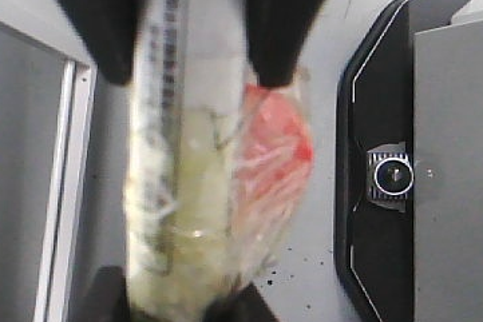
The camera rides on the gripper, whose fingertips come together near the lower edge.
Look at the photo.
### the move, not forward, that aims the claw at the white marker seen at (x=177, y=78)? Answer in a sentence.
Translate 0.0 centimeters right and 4.9 centimeters up.

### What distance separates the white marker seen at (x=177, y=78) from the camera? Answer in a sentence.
It's roughly 8.3 centimeters from the lens.

